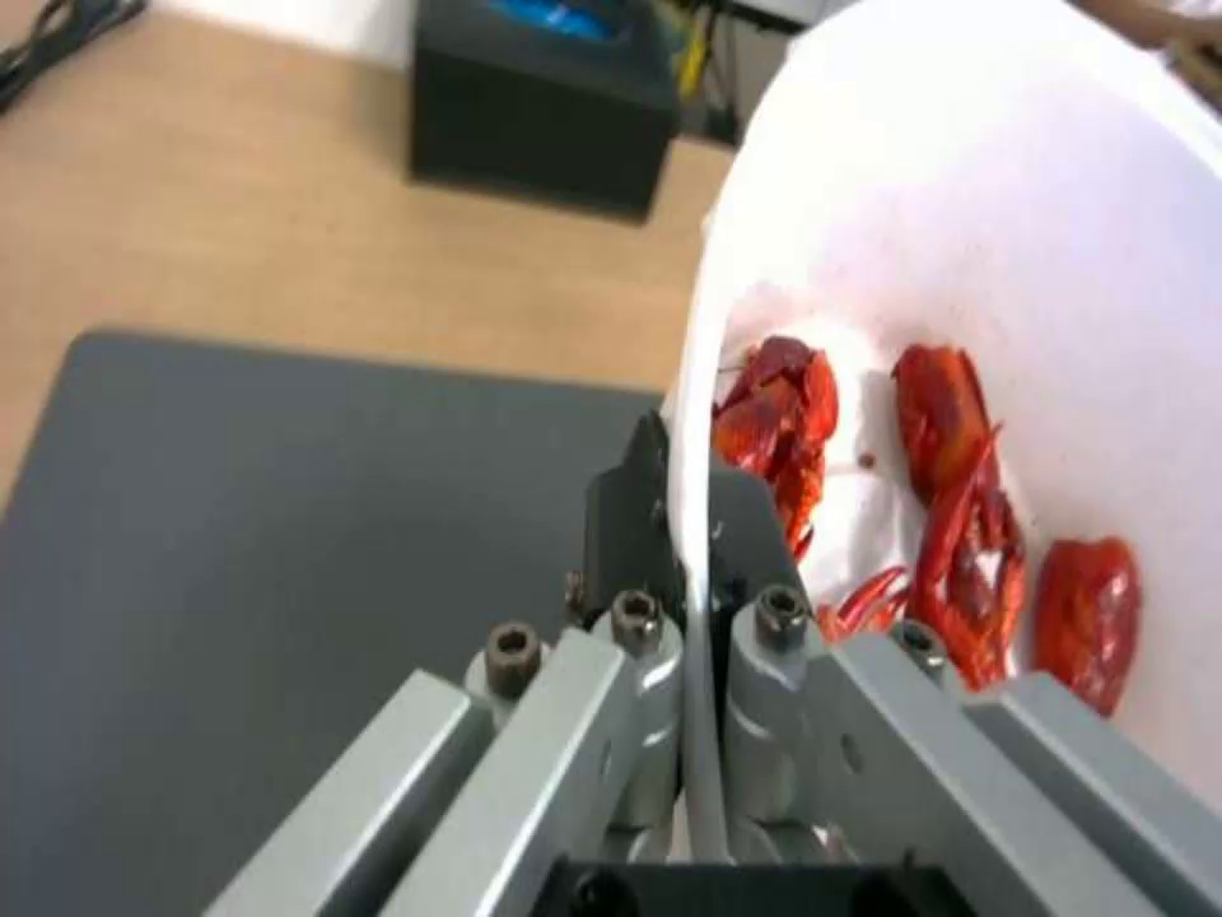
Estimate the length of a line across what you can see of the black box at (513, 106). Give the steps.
Actual size ≈ 19.9 cm
Edges: (411, 105), (677, 110)
Apparent size = √((677 − 411)² + (110 − 105)²) = 266 px
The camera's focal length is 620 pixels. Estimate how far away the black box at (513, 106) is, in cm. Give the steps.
Depth = focal length × actual size ÷ apparent size = 620 × 19.9 ÷ 266 = 46.4 cm
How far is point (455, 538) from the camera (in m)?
0.356
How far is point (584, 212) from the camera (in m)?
0.527
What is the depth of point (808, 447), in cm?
20.0
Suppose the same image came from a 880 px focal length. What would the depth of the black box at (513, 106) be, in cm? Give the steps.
Depth = focal length × actual size ÷ apparent size = 880 × 19.9 ÷ 266 = 65.8 cm
